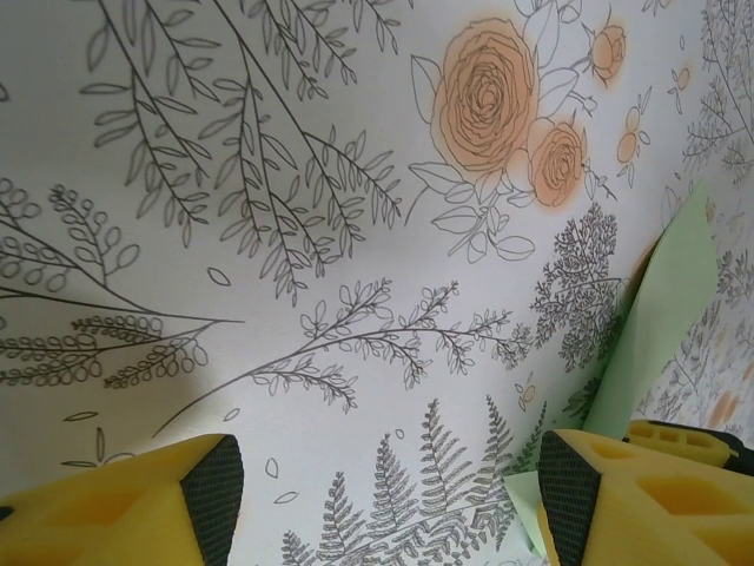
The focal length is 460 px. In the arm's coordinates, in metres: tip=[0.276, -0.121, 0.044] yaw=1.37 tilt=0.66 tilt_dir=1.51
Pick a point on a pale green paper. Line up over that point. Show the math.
Pale green paper: pixel (679, 283)
Spot straight below the gripper: (312, 384)
Offset right in the image: about 0.218 m
Offset up in the image: about -0.025 m (measured in the arm's xy plane; from this camera angle, the point appears above the landing spot)
Image right, in the arm's axes = (cos(yaw), sin(yaw)) = (cos(1.37), sin(1.37)) = (0.199, 0.980)
Image up, in the arm's axes = (-sin(yaw), cos(yaw)) = (-0.980, 0.199)
Move = offset right * image right + offset up * image up = 0.218 * (0.199, 0.980) + (-0.025) * (-0.980, 0.199) = (0.068, 0.209) m
New position = tip + move = (0.276, -0.121) + (0.068, 0.209) = (0.344, 0.088) m
Distance to move = sqrt(0.068^2 + 0.209^2) = 0.220 m
Already lined up (within 0.02 m)? 0.220 >= 0.02, so no
